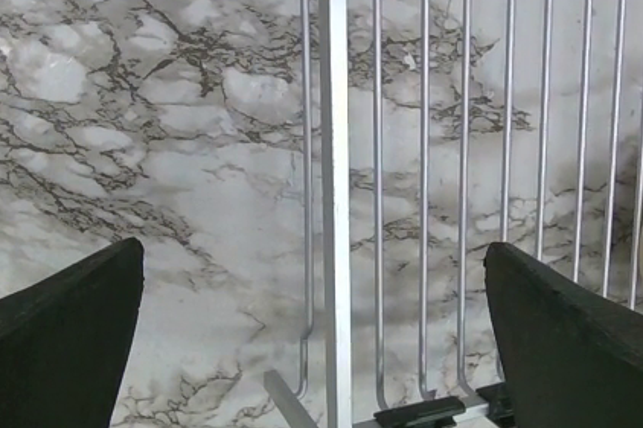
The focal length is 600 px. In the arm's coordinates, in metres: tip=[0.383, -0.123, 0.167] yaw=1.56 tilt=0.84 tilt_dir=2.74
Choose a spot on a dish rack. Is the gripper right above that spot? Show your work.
Dish rack: pixel (620, 34)
Where the gripper would land: (203, 187)
Offset right in the picture ≈ 0.258 m
Offset up in the picture ≈ 0.084 m
Picture right, in the arm's axes = (cos(yaw), sin(yaw)) = (cos(1.56), sin(1.56)) = (0.011, 1.000)
Picture up, in the arm's axes = (-sin(yaw), cos(yaw)) = (-1.000, 0.011)
Move = offset right × picture right + offset up × picture up = 0.258 × (0.011, 1.000) + 0.084 × (-1.000, 0.011) = (-0.081, 0.259) m
New position = tip + move = (0.383, -0.123) + (-0.081, 0.259) = (0.302, 0.136) m
Length of the move = √((-0.081)² + 0.259²) = 0.271 m
Lined up (within 0.02 m)? 0.271 ≥ 0.02, so no
